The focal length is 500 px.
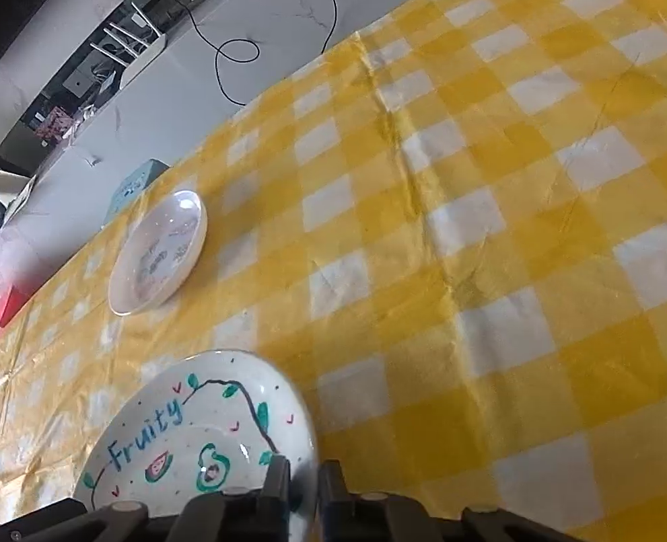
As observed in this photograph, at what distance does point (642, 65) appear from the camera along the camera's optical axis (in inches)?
7.38

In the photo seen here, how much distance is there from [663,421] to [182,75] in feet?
4.709

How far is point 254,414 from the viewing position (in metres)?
0.171

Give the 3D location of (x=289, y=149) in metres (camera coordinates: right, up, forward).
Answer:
(-0.027, 0.077, 0.311)

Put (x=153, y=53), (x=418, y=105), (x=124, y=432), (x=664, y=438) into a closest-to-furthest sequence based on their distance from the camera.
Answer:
(x=664, y=438)
(x=124, y=432)
(x=418, y=105)
(x=153, y=53)

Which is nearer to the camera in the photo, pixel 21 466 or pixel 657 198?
pixel 657 198

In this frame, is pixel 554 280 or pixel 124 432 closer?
pixel 554 280

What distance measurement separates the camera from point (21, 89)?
1.456 m

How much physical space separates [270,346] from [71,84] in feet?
5.560

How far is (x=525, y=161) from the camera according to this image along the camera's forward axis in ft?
0.651

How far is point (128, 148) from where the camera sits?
4.769ft

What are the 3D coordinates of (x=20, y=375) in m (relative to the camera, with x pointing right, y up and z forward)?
(-0.306, -0.092, 0.419)

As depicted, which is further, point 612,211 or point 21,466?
point 21,466

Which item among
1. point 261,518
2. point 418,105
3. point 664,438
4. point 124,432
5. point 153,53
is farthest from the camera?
point 153,53

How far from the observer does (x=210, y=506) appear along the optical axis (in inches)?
3.38

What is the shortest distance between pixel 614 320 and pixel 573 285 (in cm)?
2.0

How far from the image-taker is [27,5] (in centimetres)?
117.2

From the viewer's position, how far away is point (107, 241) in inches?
16.81

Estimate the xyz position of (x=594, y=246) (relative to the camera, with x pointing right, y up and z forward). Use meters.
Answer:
(0.091, 0.011, 0.161)

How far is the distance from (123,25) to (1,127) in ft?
2.105

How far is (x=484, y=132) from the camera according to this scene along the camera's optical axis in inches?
8.72

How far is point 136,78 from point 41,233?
0.721 meters

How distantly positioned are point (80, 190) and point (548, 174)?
64.85 inches
